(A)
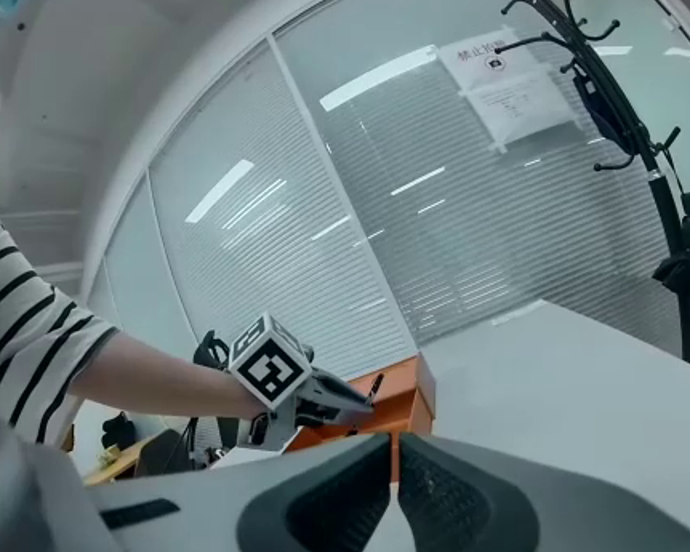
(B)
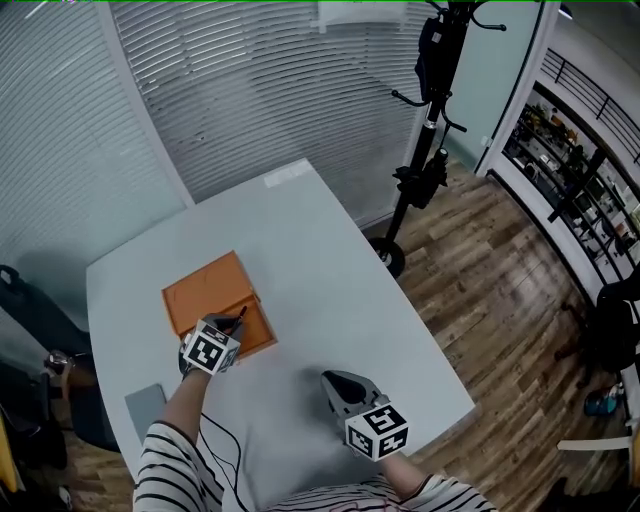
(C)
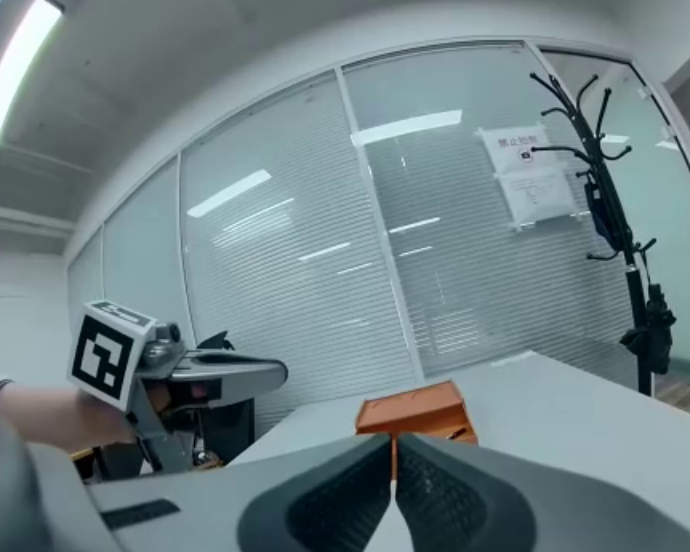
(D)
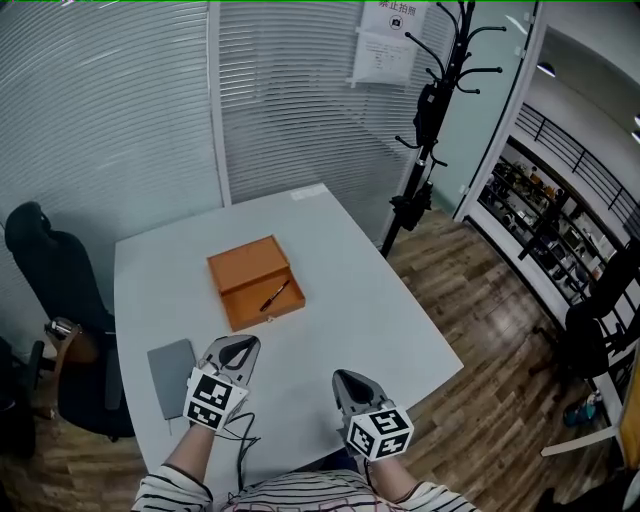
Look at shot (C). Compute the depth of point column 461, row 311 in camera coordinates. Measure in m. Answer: 0.854 m
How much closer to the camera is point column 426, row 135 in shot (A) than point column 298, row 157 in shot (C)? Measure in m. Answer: 0.405 m
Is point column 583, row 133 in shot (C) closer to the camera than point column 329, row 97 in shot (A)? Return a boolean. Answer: True
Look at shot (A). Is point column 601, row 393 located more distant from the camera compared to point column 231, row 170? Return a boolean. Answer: False
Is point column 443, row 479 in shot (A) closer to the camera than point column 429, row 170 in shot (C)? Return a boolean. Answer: True
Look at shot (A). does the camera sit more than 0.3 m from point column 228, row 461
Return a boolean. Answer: True
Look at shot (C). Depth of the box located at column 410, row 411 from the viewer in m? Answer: 0.457 m
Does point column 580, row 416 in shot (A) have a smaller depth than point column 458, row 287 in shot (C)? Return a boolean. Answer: True
